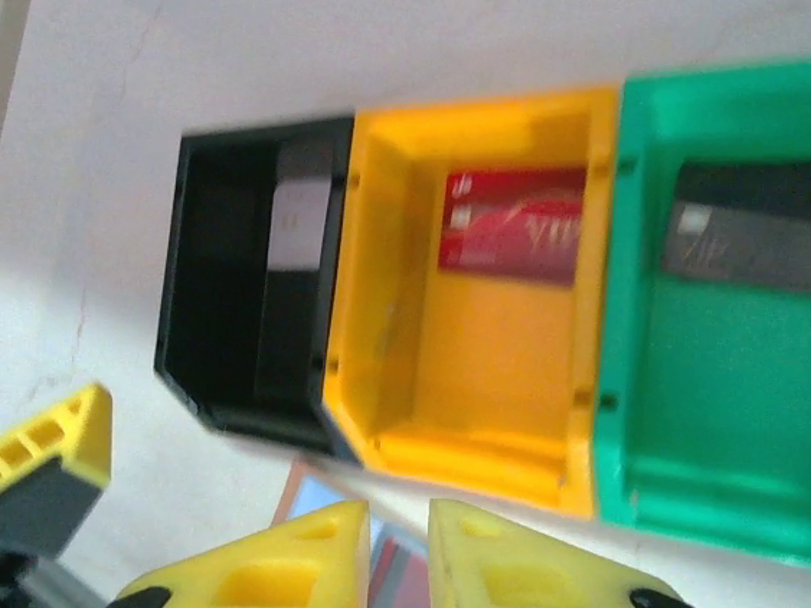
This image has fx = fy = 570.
remaining stroke from the fingertips to the red credit card at (512,224) = 22.2 cm
TCP lateral offset to the red credit card at (512,224) = right: 6.0 cm
